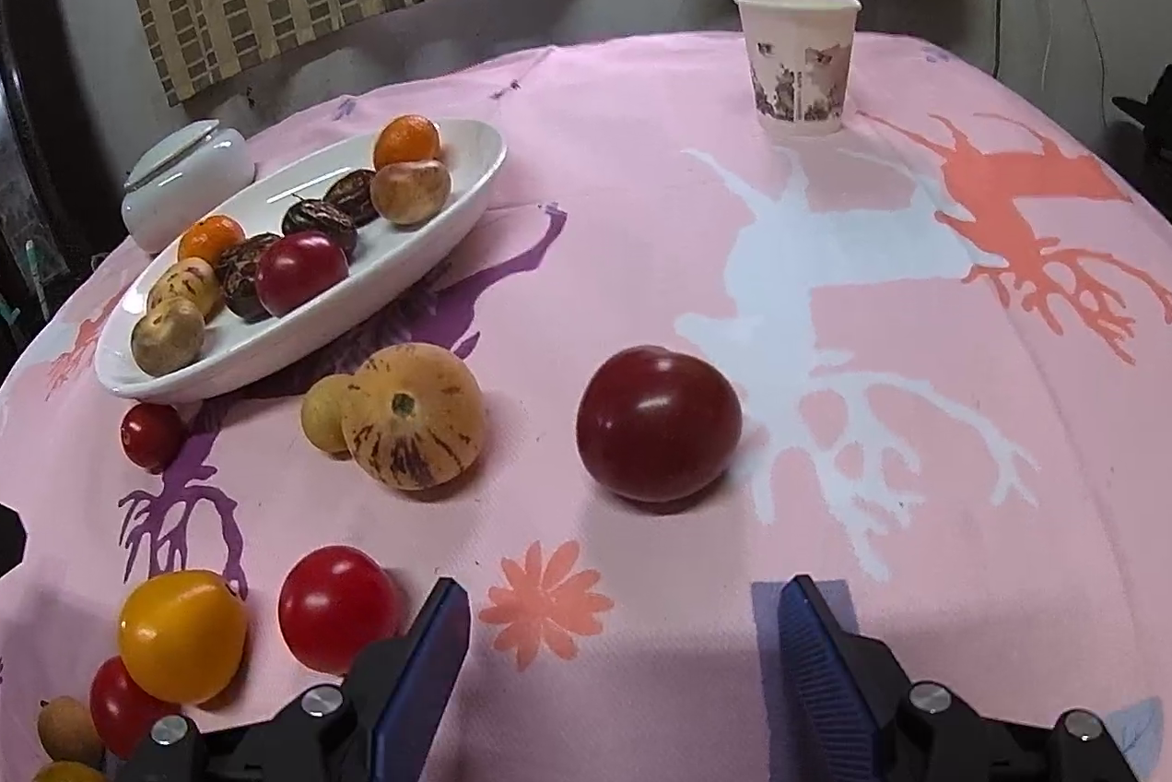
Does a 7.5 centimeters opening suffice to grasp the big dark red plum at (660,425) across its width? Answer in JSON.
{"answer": true}
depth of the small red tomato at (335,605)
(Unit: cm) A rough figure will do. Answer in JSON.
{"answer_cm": 11}
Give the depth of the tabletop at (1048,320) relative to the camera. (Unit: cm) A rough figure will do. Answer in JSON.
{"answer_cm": 16}
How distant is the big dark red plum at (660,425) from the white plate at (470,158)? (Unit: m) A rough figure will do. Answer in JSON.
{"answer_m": 0.24}
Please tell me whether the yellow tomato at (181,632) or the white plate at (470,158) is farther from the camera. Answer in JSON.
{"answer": "white plate"}
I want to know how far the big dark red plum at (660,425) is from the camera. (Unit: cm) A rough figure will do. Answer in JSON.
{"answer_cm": 13}
